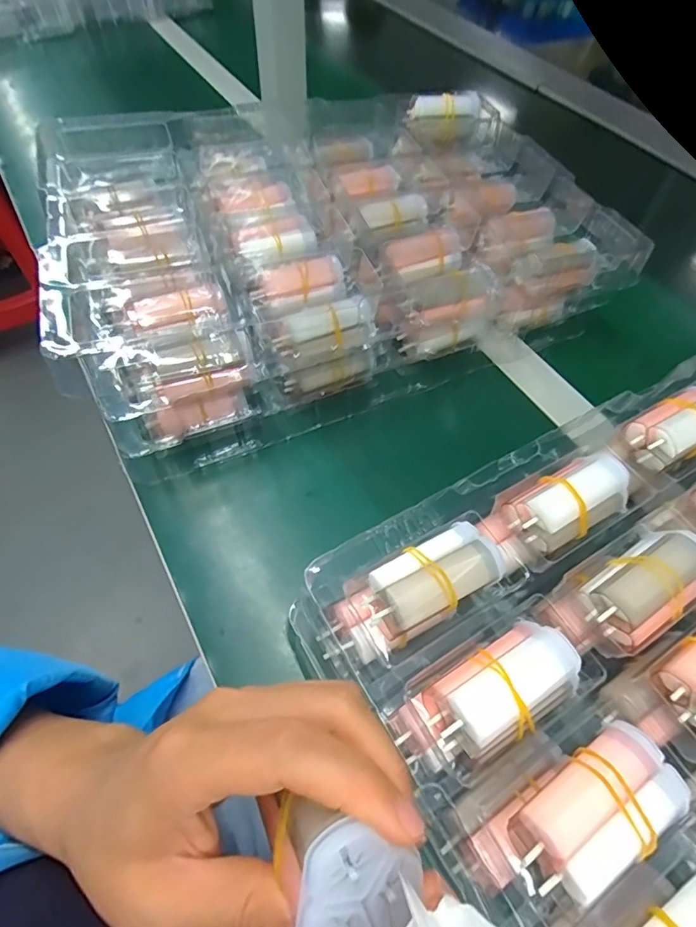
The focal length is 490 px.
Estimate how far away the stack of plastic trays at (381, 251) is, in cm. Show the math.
Edge pixels: (38, 293), (651, 243)
Actual size ≈ 50.1 cm
Apparent size = √((651 − 38)² + (293 − 243)²) = 615 px
Depth = focal length × actual size / apparent size = 490 × 50.1 / 615 = 39.9 cm
